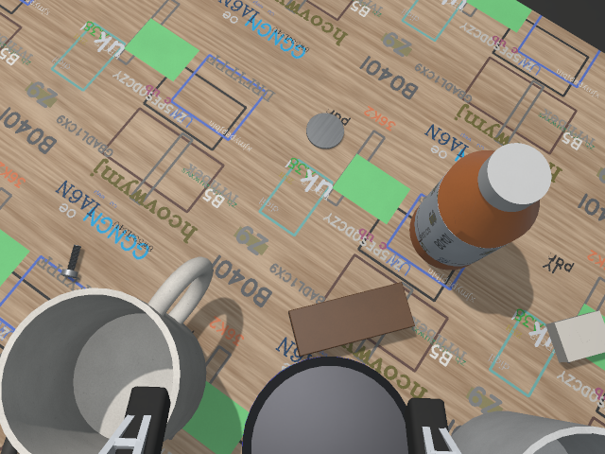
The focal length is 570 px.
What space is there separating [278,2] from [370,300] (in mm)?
226

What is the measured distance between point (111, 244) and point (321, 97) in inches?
6.78

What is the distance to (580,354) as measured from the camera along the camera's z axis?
0.34 meters

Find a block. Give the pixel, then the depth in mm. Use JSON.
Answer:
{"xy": [351, 319], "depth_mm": 342}

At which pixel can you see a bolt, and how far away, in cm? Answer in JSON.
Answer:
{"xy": [72, 263], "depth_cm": 35.3}

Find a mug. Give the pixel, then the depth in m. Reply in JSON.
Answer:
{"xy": [99, 363], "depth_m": 0.341}

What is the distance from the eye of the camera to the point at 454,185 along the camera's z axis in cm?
29.0

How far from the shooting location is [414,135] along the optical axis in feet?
1.28

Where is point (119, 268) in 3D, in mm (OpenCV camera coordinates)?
(-116, 26, 360)

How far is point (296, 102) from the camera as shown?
392mm

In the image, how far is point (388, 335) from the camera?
0.36 meters

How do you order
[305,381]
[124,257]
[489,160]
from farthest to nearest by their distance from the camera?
1. [124,257]
2. [489,160]
3. [305,381]

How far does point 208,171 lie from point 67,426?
0.569 ft

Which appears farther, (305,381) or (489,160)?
(489,160)

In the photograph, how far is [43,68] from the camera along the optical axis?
1.284 ft

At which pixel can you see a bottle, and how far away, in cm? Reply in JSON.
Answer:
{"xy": [480, 205], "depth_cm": 27.7}

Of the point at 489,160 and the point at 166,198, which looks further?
the point at 166,198

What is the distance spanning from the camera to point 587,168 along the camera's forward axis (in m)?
0.39

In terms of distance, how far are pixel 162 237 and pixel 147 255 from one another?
0.01m

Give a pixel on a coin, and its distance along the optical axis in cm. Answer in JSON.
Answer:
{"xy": [324, 130], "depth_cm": 38.6}

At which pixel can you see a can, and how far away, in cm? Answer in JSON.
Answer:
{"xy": [326, 411], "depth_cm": 23.8}

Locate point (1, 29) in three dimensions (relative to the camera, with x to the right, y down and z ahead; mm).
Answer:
(-211, -138, 397)

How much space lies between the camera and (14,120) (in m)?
0.38
